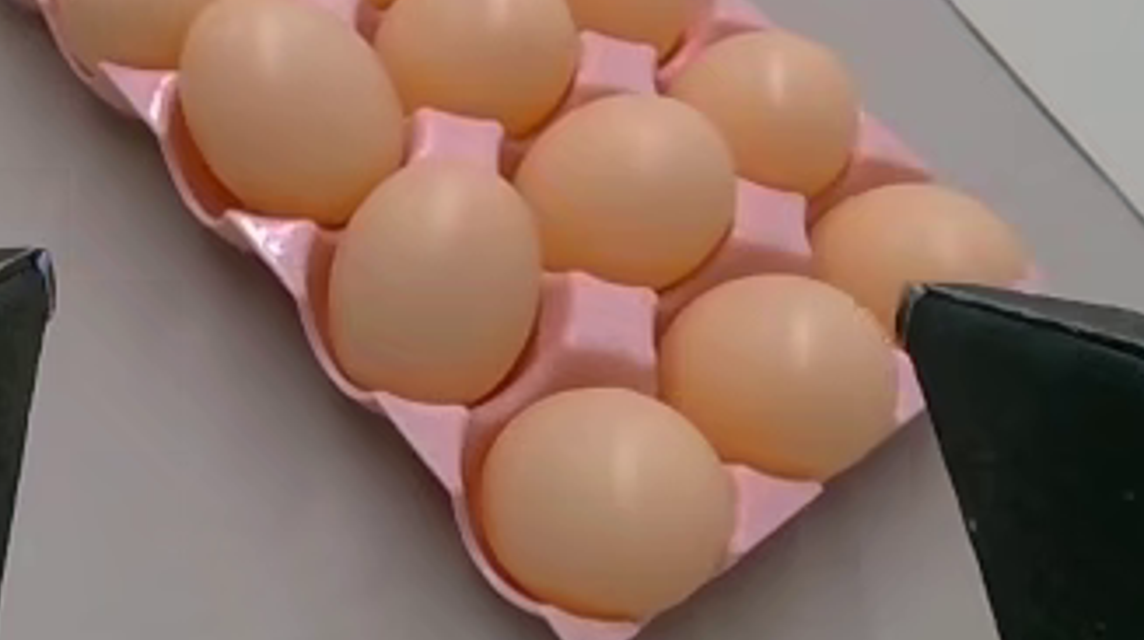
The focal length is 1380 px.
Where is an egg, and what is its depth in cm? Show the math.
Pixel: (603, 501)
Edge pixels: (477, 503), (732, 503)
Size in pixels = 732 − 477 = 255 px
Real size ≈ 4.3 cm
Distance from the camera = focal length × real size / size in pixels = 1380 × 4.3 / 255 = 23.3 cm
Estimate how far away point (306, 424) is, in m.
0.271
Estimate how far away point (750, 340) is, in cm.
25.1
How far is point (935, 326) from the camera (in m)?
0.099
